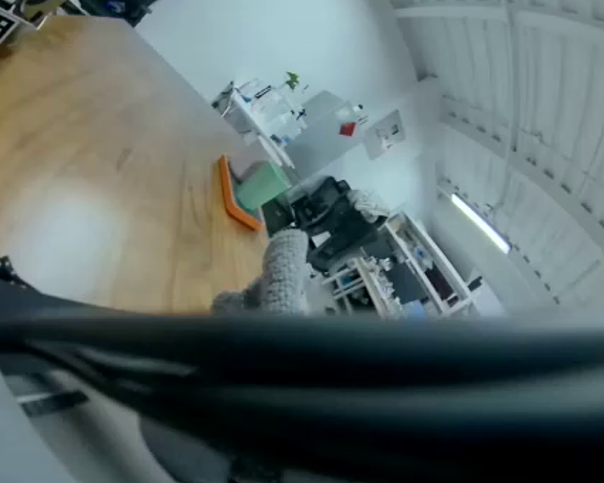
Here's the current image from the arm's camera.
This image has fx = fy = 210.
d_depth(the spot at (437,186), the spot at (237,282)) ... 379 cm
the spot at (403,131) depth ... 295 cm
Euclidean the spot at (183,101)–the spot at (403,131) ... 341 cm
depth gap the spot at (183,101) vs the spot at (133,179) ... 24 cm
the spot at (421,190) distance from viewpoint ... 399 cm
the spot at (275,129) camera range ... 143 cm
